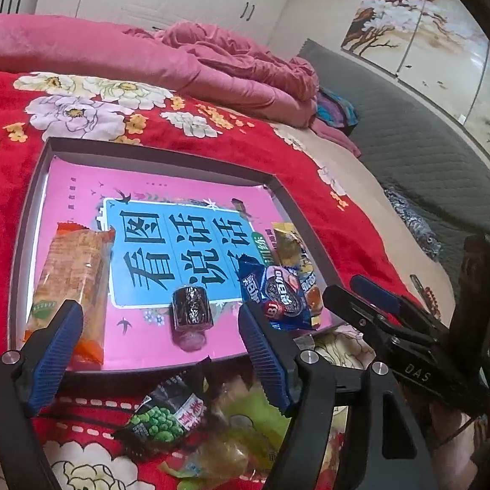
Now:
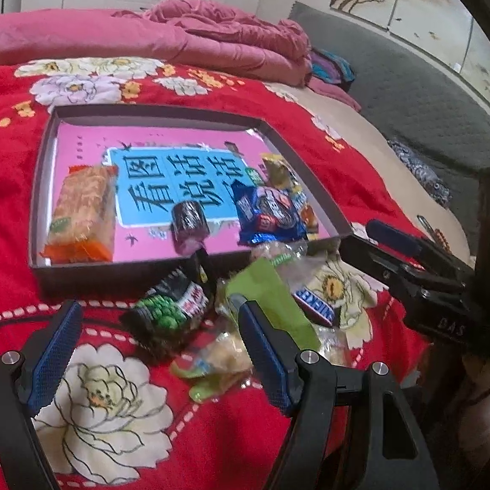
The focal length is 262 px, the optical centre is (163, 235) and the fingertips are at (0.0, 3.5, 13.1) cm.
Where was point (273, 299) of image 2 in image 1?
[275, 420]
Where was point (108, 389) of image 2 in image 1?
[95, 486]
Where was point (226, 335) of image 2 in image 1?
[221, 444]
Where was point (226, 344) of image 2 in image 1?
[221, 453]
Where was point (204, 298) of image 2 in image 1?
[204, 408]
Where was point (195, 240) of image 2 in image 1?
[197, 333]
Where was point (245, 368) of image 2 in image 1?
[237, 473]
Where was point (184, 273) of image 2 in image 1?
[183, 380]
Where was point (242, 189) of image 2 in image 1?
[250, 266]
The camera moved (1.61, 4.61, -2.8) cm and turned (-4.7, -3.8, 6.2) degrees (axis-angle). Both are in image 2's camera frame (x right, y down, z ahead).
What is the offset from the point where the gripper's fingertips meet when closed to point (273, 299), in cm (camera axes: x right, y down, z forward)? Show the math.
Same point in image 1: (275, 420)
Lens distortion: too large to triangulate
Estimated depth ≈ 13.6 cm
Right of the camera ≈ 6.2 cm
Down from the camera ≈ 3.6 cm
From the fingertips = (right, down, depth) − fingertips = (6.2, 3.6, 13.6) − (0.0, 3.5, 13.1) = (6.2, 0.1, 0.5) cm
Between the fingers? no
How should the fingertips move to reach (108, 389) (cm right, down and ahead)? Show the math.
Same point in image 1: (95, 486)
Lens distortion: too large to triangulate
Estimated depth ≈ 13.3 cm
Right of the camera ≈ -3.3 cm
Down from the camera ≈ 9.1 cm
From the fingertips = (right, down, depth) − fingertips = (-3.3, 9.1, 13.3) − (0.0, 3.5, 13.1) = (-3.3, 5.6, 0.2) cm
Between the fingers? no
